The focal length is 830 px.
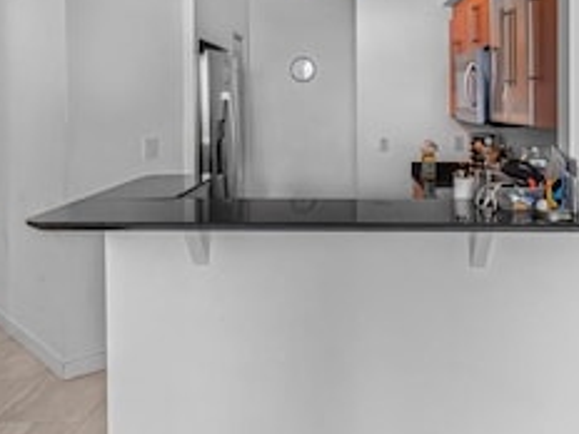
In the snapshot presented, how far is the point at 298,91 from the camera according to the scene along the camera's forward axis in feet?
22.5

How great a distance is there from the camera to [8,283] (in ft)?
17.6

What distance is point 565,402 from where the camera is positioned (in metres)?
2.60

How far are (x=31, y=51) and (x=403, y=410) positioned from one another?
316 centimetres

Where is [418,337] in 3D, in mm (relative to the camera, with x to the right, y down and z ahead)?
(403, 365, 2643)

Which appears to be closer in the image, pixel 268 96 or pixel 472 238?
pixel 472 238

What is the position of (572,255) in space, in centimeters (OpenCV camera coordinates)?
(86, 11, 252)

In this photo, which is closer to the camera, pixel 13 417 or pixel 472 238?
pixel 472 238

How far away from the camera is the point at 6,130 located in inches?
202

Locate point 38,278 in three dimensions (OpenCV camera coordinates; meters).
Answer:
(-1.43, 0.33, 4.92)

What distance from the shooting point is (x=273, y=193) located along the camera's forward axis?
6849 millimetres

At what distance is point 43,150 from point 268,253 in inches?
97.1

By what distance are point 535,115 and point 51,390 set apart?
2.86 metres

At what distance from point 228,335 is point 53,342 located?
91.9 inches

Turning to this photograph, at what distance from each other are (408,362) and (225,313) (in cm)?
59

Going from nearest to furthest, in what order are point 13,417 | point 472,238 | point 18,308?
point 472,238, point 13,417, point 18,308

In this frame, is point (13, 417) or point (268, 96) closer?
point (13, 417)

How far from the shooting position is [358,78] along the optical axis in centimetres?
608

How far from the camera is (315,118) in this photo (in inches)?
270

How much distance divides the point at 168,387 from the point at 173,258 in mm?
409

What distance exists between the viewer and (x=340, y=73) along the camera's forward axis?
6.79 meters

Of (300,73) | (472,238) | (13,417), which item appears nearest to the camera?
(472,238)

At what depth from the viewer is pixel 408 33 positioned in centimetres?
598
